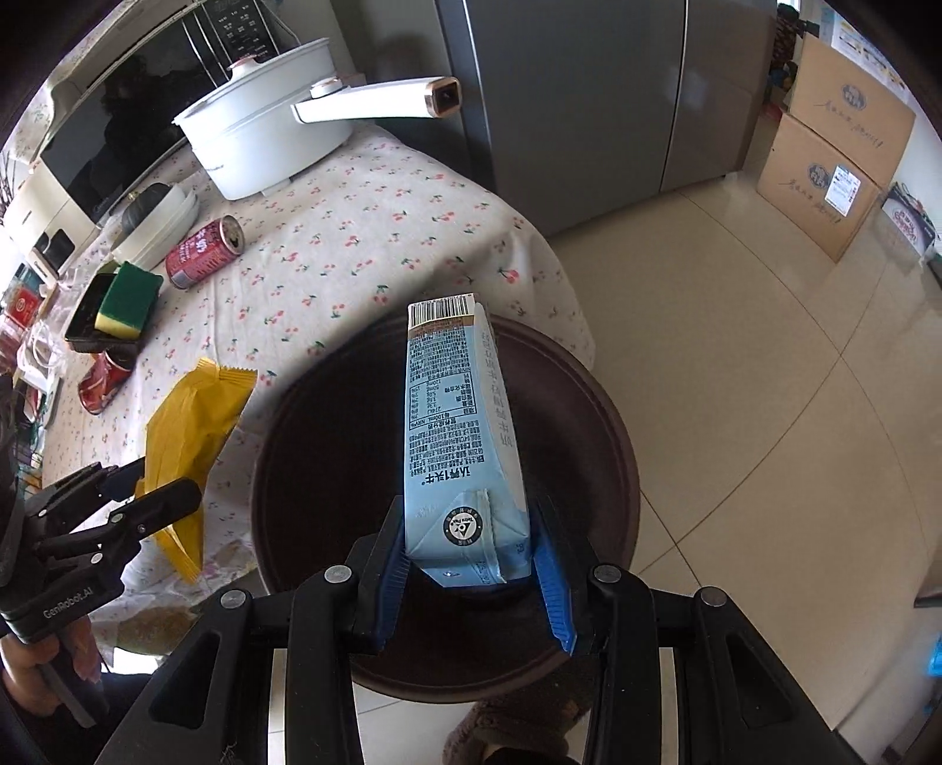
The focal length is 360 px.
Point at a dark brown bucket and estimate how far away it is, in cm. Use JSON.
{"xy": [328, 471], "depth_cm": 29.3}
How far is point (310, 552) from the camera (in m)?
0.248
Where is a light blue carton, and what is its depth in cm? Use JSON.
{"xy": [465, 503], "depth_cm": 10.1}
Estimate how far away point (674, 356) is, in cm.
51.2
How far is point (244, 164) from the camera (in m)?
0.297
